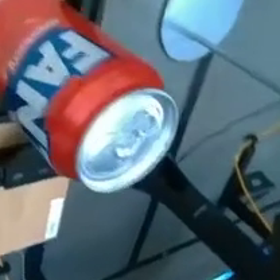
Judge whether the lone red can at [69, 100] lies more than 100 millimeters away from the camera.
yep
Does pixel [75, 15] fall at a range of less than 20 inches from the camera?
yep
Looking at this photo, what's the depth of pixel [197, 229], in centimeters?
about 212 centimeters
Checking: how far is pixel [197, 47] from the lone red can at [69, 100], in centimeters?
about 175 centimeters
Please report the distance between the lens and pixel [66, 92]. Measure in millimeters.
about 233 millimeters
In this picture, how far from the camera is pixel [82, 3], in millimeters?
about 285 millimeters
